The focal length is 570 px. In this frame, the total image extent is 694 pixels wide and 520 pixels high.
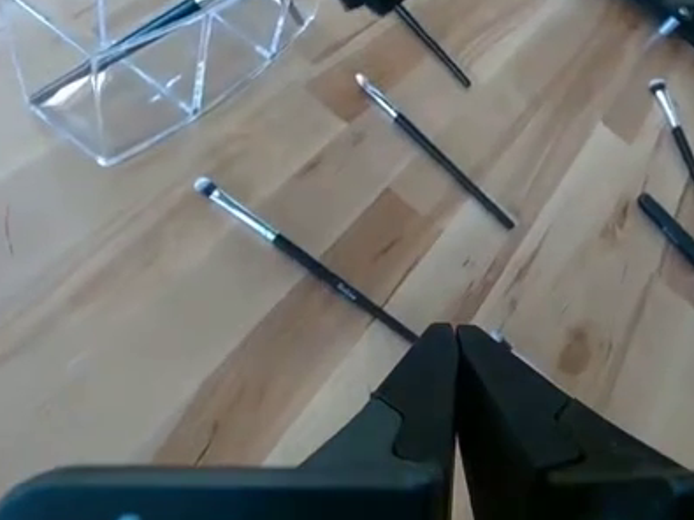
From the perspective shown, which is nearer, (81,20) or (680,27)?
(81,20)

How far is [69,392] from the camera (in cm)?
25.1

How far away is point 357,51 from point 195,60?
0.357ft

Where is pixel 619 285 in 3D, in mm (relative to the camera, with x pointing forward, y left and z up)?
(366, -183, -17)

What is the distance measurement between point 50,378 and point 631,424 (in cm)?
30.4

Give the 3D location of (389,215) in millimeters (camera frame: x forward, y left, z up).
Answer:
(338, -26, 27)

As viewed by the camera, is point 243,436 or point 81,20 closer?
point 243,436

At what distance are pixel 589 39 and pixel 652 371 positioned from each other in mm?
304

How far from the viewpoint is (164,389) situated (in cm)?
26.2

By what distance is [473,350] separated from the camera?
92 millimetres

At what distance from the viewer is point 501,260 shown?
346 millimetres

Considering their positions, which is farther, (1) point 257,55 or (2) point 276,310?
(1) point 257,55

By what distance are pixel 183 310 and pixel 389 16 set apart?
267 mm

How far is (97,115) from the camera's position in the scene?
0.31 m

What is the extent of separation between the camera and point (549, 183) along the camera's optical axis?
1.277 ft

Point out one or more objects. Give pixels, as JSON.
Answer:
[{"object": "clear container", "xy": [144, 41]}]

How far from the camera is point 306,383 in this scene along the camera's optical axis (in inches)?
11.02

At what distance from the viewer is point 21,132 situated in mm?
297
